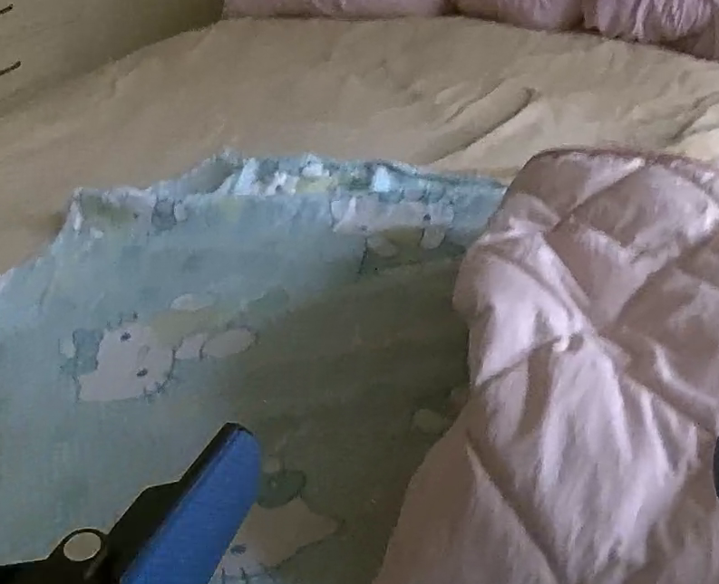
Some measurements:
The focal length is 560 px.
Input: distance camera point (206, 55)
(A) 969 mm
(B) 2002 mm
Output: A
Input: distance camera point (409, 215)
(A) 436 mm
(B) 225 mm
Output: A
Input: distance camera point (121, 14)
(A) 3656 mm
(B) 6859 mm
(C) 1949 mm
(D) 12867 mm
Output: C
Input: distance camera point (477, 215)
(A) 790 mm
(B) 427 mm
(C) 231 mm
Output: B
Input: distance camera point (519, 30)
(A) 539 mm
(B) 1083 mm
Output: B
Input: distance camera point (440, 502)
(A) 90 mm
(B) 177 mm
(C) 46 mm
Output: B
